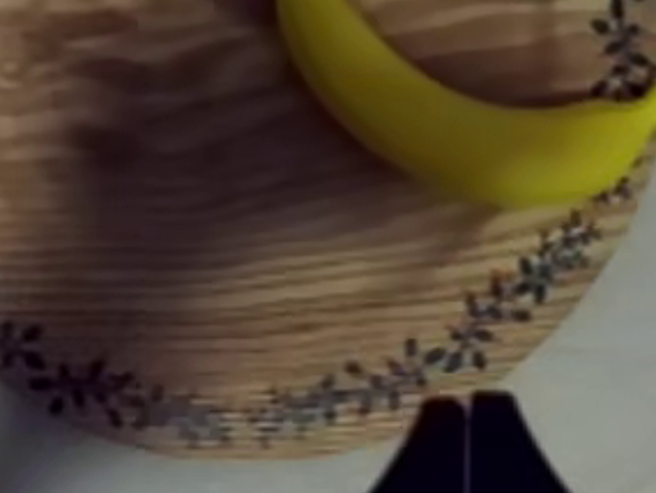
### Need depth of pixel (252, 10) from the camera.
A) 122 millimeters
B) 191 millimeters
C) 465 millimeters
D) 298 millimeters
D

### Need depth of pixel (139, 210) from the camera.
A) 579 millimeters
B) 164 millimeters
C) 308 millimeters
C

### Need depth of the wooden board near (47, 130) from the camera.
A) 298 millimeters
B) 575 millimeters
A

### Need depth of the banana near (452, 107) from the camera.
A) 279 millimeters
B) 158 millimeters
A

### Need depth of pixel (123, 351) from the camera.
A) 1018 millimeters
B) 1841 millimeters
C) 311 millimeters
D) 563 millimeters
C

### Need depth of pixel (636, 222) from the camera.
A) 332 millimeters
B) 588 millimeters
A

